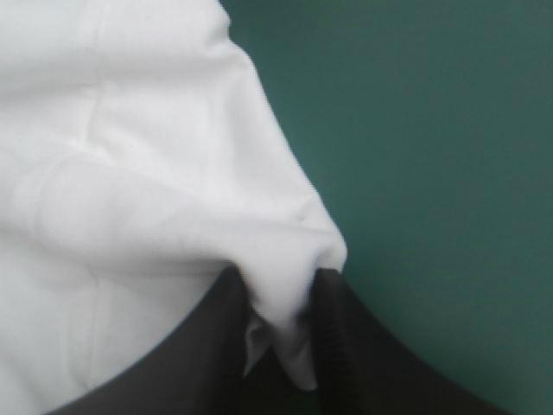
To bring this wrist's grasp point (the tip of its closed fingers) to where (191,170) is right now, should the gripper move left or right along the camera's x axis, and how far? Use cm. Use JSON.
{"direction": "left", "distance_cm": 2.7}

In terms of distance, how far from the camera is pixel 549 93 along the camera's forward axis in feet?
0.42

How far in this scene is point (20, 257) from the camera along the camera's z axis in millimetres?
125

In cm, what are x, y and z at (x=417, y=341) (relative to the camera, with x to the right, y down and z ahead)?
(4.0, 4.3, 12.0)

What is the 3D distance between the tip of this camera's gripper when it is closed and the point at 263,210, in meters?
0.03

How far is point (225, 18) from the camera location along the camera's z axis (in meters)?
0.14

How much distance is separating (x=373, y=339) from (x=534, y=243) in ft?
0.22

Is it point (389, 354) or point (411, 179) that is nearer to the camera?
point (389, 354)

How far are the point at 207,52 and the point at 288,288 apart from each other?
0.07 metres

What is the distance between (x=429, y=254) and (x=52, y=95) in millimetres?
122

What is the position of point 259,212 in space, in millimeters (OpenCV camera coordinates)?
(-5, 7, 123)

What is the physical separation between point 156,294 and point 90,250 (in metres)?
0.02

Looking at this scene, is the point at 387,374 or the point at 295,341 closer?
the point at 387,374

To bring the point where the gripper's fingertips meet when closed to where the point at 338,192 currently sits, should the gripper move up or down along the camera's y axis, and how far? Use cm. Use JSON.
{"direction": "up", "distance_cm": 3.1}

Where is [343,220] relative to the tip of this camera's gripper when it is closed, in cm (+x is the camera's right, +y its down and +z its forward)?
(1.9, -2.2, 0.6)

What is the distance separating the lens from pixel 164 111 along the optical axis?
0.433ft

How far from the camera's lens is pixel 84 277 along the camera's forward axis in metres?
0.12

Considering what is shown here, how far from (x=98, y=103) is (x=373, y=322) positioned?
4.03 inches

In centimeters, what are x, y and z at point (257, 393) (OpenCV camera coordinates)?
(-0.5, 5.7, 11.9)

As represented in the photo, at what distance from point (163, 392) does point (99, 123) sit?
3.65 inches

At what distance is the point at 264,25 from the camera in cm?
14.3

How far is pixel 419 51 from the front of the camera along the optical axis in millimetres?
135

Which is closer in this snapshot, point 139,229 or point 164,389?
point 164,389

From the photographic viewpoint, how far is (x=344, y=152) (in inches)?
5.20

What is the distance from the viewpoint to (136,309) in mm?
122
